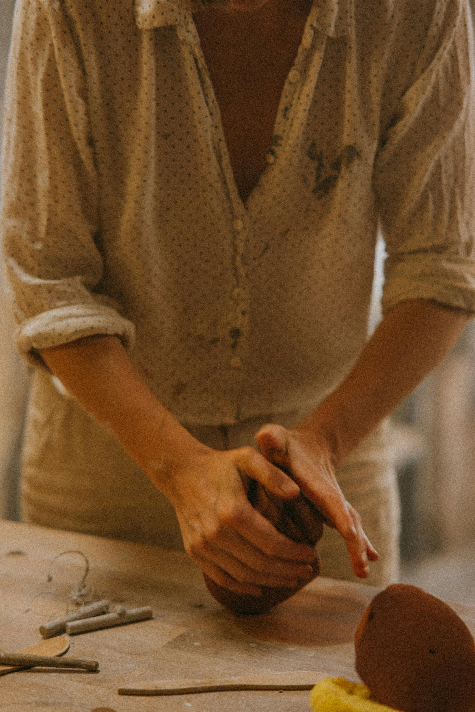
Set the gripper width for the brown clay ball near (290, 526): how wide is it? Use a full sentence. Answer: The brown clay ball near (290, 526) has a width of 3.5 in.
Give the true size of the shirt sleeve cuff near (70, 329) along its longest axis. Use a full sentence. Answer: Lengthwise, the shirt sleeve cuff near (70, 329) comes in at around 4.2 in.
Give the 3D distance separating the wooden modeling tool near (226, 684) and the shirt sleeve cuff near (70, 329). Use a full sentence. Answer: The estimated distance from the shirt sleeve cuff near (70, 329) to the wooden modeling tool near (226, 684) is 13.4 in.
Can you see whether the trousers or the wooden modeling tool near (226, 684) is farther from the camera? Use a full sentence. Answer: Comparing how far the trousers and the wooden modeling tool near (226, 684) are from the camera, the farther is the trousers.
How far is the brown clay ball near (290, 526) from the trousers near (146, 515)? Use a full sentence. Answer: In the real scene, the brown clay ball near (290, 526) and the trousers near (146, 515) are separated by 11.8 in, point to point.
